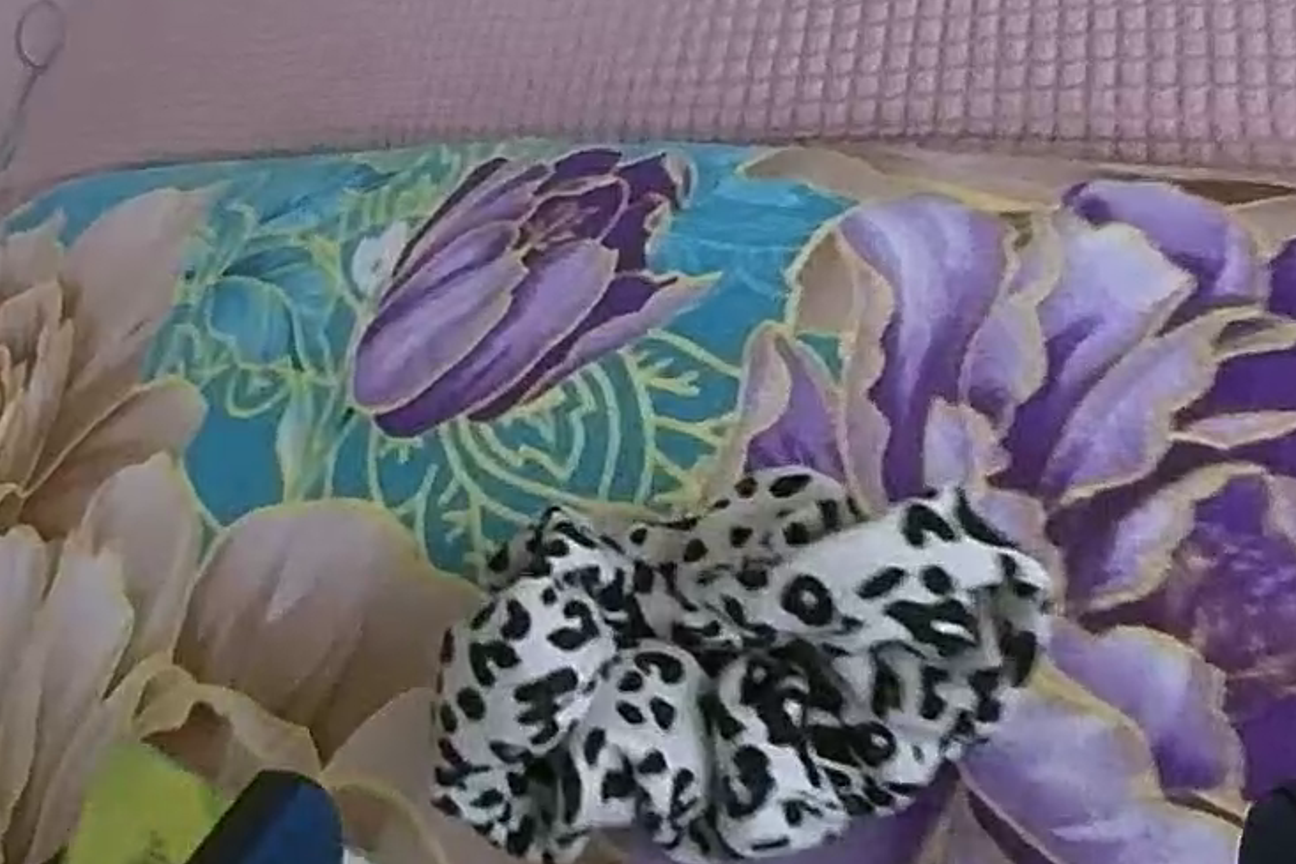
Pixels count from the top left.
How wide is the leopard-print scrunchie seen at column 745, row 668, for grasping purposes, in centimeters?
Just about 5.1cm.
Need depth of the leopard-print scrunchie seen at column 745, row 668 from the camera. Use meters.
Somewhere near 0.137m.
